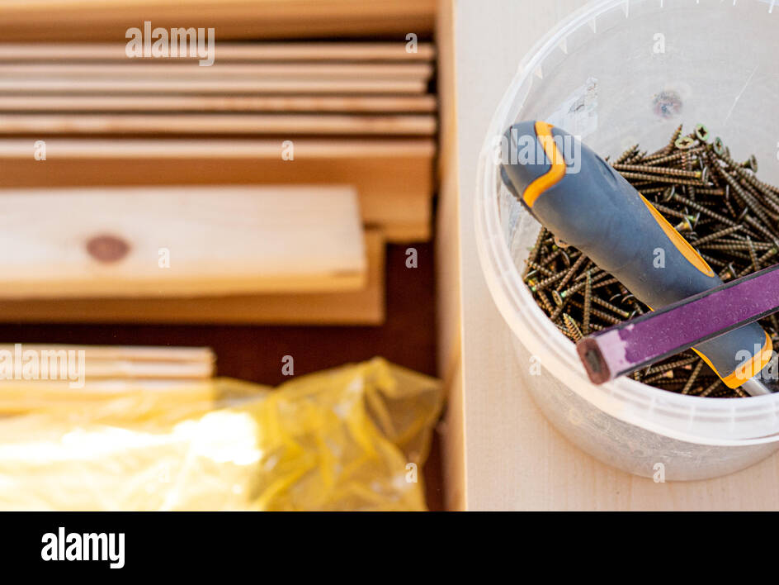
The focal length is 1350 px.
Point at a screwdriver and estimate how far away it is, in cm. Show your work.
Location: (622, 237)
Edge pixels: (508, 127), (768, 389)
Apparent size = √((768 − 508)² + (389 − 127)²) = 369 px
True size ≈ 14.1 cm
Distance = focal length × true size / apparent size = 1350 × 14.1 / 369 = 51.6 cm
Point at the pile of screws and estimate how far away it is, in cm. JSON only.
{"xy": [719, 238], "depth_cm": 60.2}
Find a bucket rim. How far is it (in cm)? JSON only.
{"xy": [696, 408], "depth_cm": 50.0}
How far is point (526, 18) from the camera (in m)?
0.642
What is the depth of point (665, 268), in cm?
53.8
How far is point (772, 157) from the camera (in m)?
0.626
